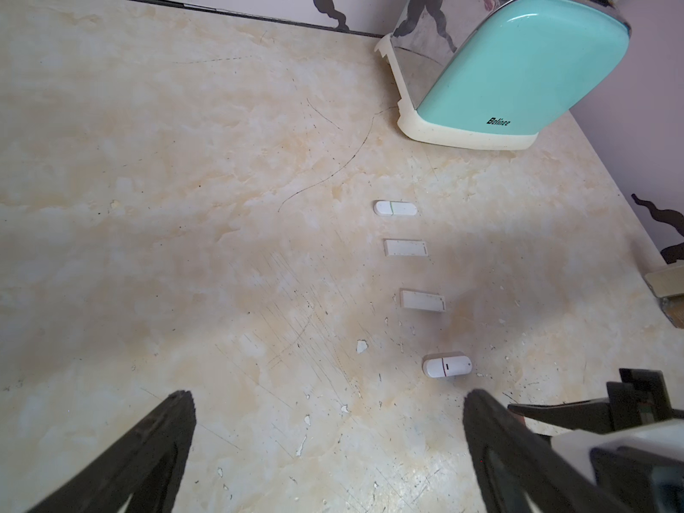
Query: So how far away from us is the spot at pixel column 644, row 487 in this picture? Roughly is fine.
Result: 137 mm
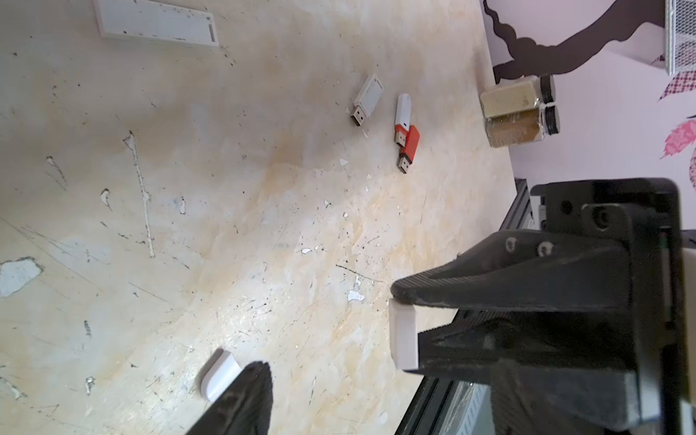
Query: So how far away from us is the spot at pixel column 34, row 373 in this picture? Roughly is fine.
Result: 152 mm
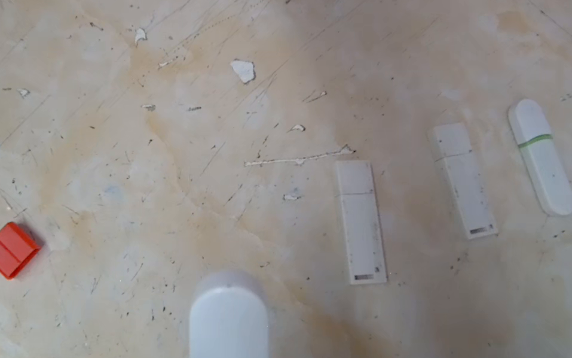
Query: So how far away from us is the spot at pixel column 553, row 129 in this picture? Roughly is fine.
Result: 254 mm
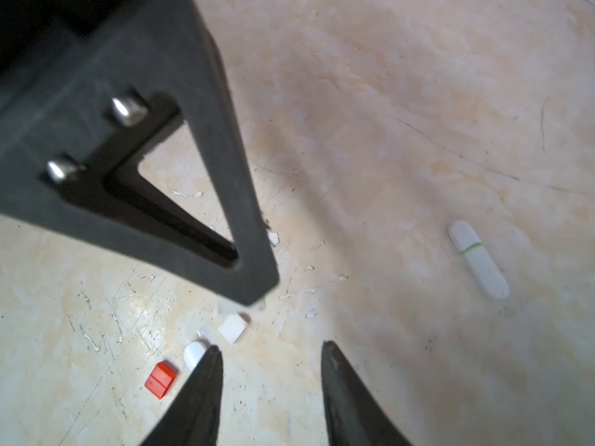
Query: So how far away from us is the spot at pixel column 376, row 341 in this picture? Roughly is fine.
Result: 200 mm
